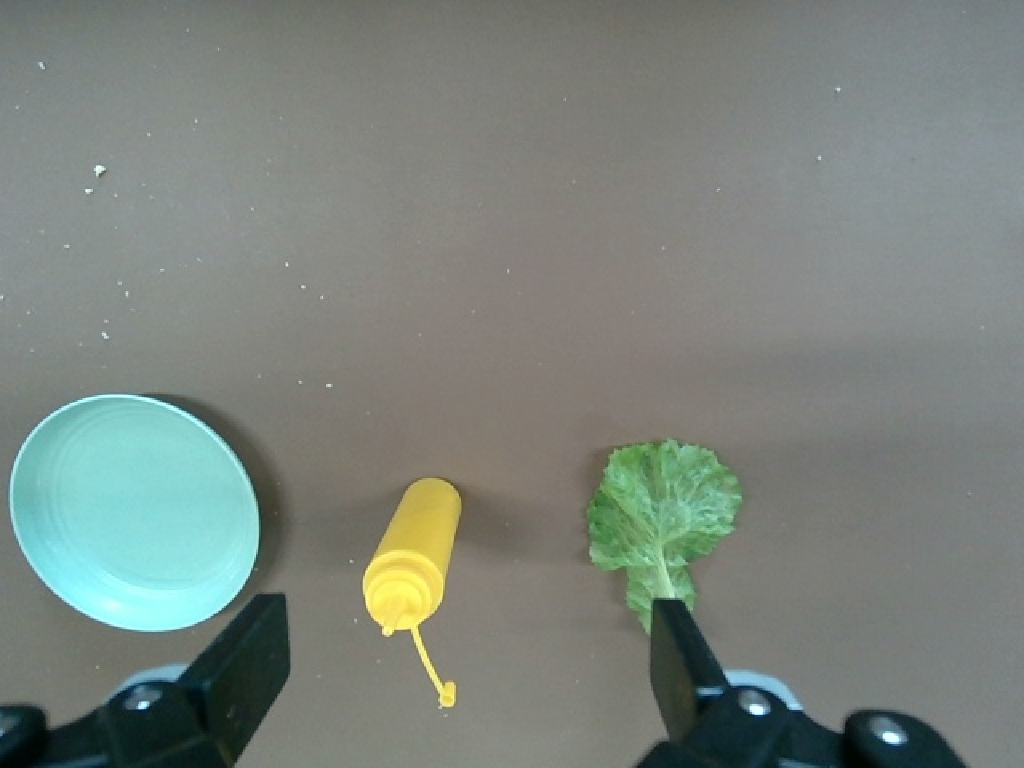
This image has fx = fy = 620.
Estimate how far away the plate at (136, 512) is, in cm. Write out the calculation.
Real size: about 19.9 cm
Opposite edges: (12, 513), (258, 513)
Size in pixels = 258 - 12 = 246 px
Depth = focal length * real size / size in pixels = 620 * 19.9 / 246 = 50.2 cm
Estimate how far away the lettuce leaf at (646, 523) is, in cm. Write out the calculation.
Real size: about 10.2 cm
Opposite edges: (594, 496), (706, 554)
Size in pixels = sqrt((706 - 594)^2 + (554 - 496)^2) = 126 px
Depth = focal length * real size / size in pixels = 620 * 10.2 / 126 = 50.2 cm
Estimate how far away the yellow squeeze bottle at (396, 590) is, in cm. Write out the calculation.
Real size: about 4.5 cm
Opposite edges: (363, 590), (442, 592)
Size in pixels = sqrt((442 - 363)^2 + (592 - 590)^2) = 79 px
Depth = focal length * real size / size in pixels = 620 * 4.5 / 79 = 35.3 cm
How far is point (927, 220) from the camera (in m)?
0.44
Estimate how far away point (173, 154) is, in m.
0.45
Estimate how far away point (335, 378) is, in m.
0.48
